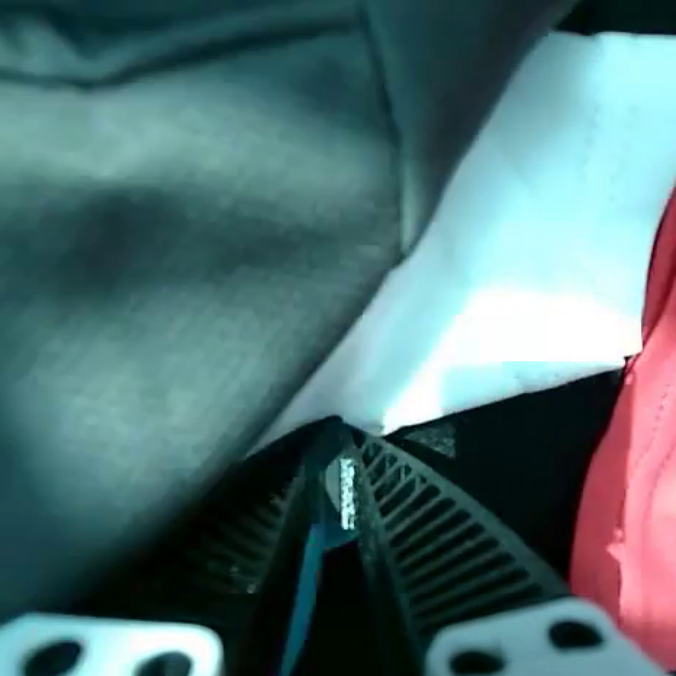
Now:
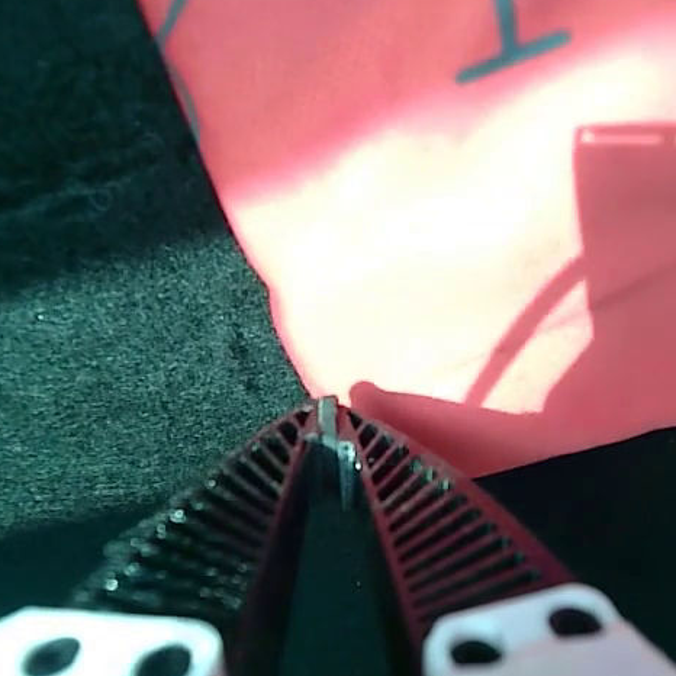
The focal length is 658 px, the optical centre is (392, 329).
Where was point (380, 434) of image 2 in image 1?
on the gripper
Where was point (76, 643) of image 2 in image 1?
on the gripper
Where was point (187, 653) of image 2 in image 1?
on the gripper
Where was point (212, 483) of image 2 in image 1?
on the gripper
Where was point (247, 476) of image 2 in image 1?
on the gripper
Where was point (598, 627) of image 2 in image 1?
on the gripper
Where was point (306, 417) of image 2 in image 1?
on the gripper
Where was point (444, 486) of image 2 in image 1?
on the gripper
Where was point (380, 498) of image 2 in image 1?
on the gripper
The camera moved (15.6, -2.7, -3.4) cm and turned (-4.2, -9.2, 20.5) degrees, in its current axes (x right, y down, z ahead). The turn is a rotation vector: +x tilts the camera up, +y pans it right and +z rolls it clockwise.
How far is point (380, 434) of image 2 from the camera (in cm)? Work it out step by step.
Match in image 1: it moves with the camera, so can't triangulate
Depth by eye ≈ 11.9 cm
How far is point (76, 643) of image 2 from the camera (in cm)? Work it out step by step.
Match in image 1: it moves with the camera, so can't triangulate
Depth by eye ≈ 7.2 cm
